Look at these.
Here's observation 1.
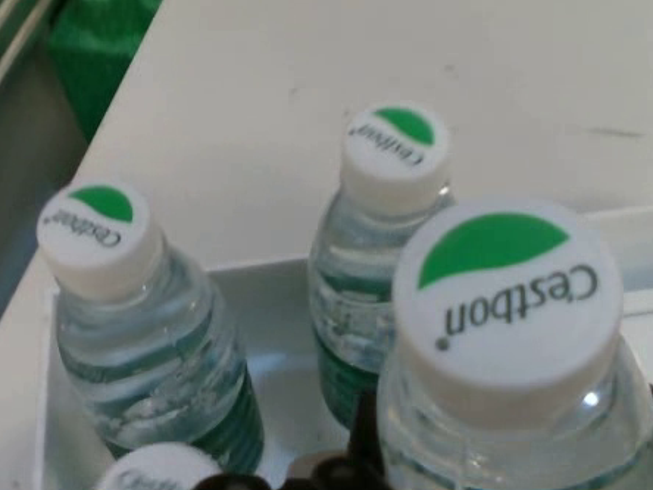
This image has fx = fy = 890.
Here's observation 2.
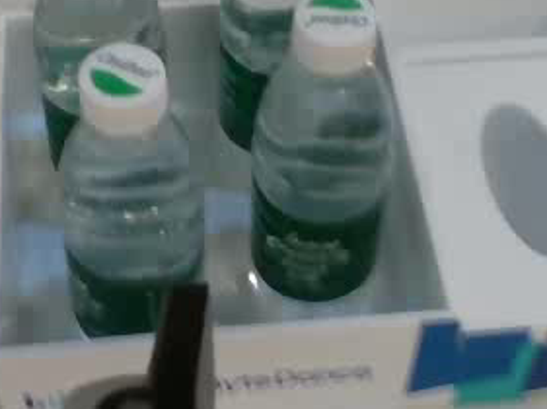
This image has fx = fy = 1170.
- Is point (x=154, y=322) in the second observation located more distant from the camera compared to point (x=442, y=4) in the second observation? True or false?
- False
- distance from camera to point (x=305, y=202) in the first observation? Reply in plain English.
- 49.5 centimeters.
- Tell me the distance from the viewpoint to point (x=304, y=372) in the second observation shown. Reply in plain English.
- 51.3 centimeters or so.
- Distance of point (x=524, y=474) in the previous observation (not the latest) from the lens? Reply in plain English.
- Looks like 14.5 centimeters.
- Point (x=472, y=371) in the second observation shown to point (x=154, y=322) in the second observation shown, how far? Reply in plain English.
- About 14.1 centimeters, straight-line.
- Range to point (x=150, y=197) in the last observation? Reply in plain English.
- I'd say 45.4 centimeters.
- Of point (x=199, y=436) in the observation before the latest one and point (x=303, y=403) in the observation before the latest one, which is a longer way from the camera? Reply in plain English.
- point (x=303, y=403) in the observation before the latest one
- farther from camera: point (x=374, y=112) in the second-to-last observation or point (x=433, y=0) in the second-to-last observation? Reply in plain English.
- My answer is point (x=433, y=0) in the second-to-last observation.
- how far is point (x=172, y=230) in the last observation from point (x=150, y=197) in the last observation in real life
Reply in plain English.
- They're about 2.5 centimeters apart.
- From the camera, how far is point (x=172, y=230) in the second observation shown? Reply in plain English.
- The camera is 47.4 centimeters from point (x=172, y=230) in the second observation shown.
